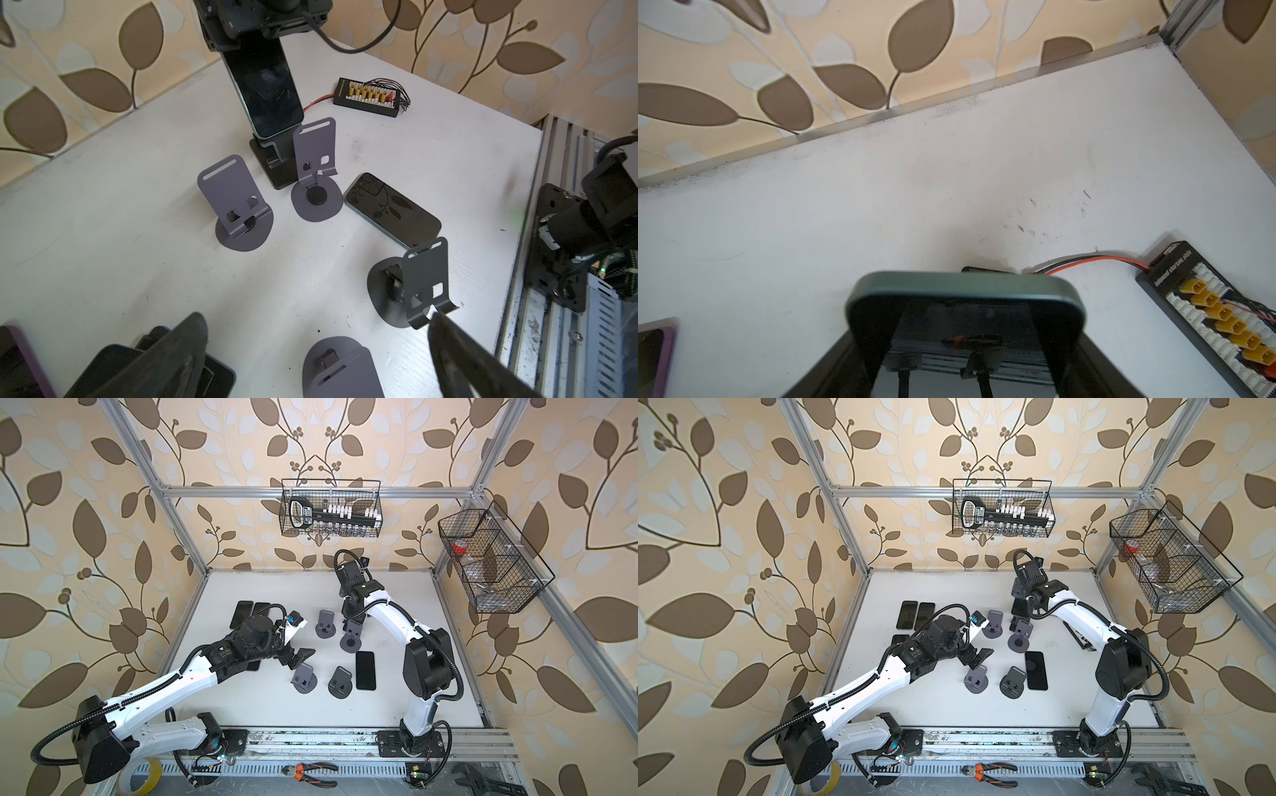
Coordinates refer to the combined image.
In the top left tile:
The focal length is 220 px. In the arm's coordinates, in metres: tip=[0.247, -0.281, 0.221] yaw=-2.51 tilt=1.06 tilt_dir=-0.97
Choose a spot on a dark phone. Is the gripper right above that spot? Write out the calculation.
Dark phone: pixel (271, 92)
Where the gripper would land: (309, 345)
Offset right in the picture ≈ -0.054 m
Offset up in the picture ≈ 0.241 m
Picture right, in the arm's axes = (cos(yaw), sin(yaw)) = (cos(-2.51), sin(-2.51)) = (-0.807, -0.590)
Picture up, in the arm's axes = (-sin(yaw), cos(yaw)) = (0.590, -0.807)
Move = offset right * picture right + offset up * picture up = -0.054 * (-0.807, -0.590) + 0.241 * (0.590, -0.807) = (0.186, -0.163) m
Goal = tip + move = (0.247, -0.281) + (0.186, -0.163) = (0.433, -0.444) m
Length of the move = sqrt(0.186^2 + (-0.163)^2) = 0.247 m
Lined up (within 0.02 m)? 0.247 >= 0.02, so no
